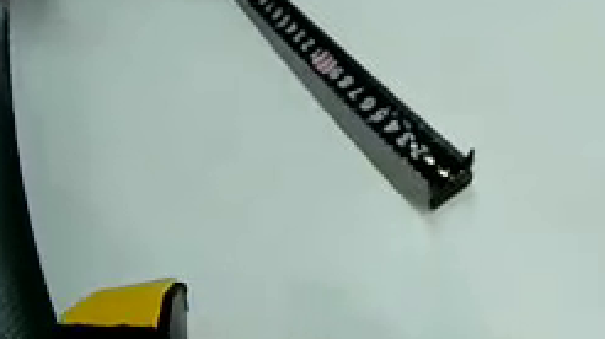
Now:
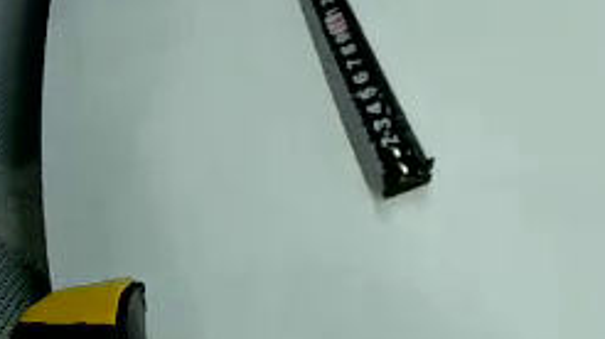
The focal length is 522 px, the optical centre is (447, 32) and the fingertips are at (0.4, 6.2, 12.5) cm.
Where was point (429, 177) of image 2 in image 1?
[470, 176]
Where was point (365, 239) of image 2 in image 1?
[412, 252]
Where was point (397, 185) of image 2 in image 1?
[442, 192]
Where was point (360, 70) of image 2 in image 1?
[364, 96]
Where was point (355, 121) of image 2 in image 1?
[375, 143]
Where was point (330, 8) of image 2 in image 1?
[314, 50]
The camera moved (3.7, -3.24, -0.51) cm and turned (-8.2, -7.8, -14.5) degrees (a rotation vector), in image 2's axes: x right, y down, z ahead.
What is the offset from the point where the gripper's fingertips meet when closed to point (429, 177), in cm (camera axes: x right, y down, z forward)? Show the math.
Same point in image 1: (470, 176)
Lens distortion: small
Corrected for the turn = (470, 176) rotated by (8.2, 7.8, 14.5) degrees = (513, 110)
Shift in x = 513 − 429 = 84 px
Pixels from centre = 513 − 447 = 66 px
Depth = (focal length × move right − pixels from centre × move ahead) / shift = (522 × 3.7 − 66 × (-0.51)) / 84 = (1931.4 − (-33.66)) / 84 = 1965.06 / 84 = 23.4 cm
Right of the camera ≈ -0.8 cm
Down from the camera ≈ 6.7 cm
From the fingertips = (right, down, depth) − fingertips = (-0.8, 6.7, 23.4) − (0.4, 6.2, 12.5) = (-1.2, 0.5, 10.9) cm
Between the fingers? no
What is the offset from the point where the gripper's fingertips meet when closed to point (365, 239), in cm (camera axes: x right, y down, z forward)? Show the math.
Same point in image 1: (412, 252)
Lens distortion: noticeable, but triangulation still works here
Corrected for the turn = (412, 252) rotated by (8.2, 7.8, 14.5) degrees = (440, 162)
Shift in y = 162 − 239 = -77 px
Pixels from centre = 162 − 32 = 130 px
Depth = (focal length × move down − pixels from centre × move ahead) / shift = (522 × (-3.24) − 130 × (-0.51)) / (-77) = (-1691.28 − (-66.3)) / (-77) = -1624.98 / (-77) = 21.1 cm
Right of the camera ≈ -3.5 cm
Down from the camera ≈ 8.9 cm
From the fingertips = (right, down, depth) − fingertips = (-3.5, 8.9, 21.1) − (0.4, 6.2, 12.5) = (-3.9, 2.7, 8.6) cm
Between the fingers? no
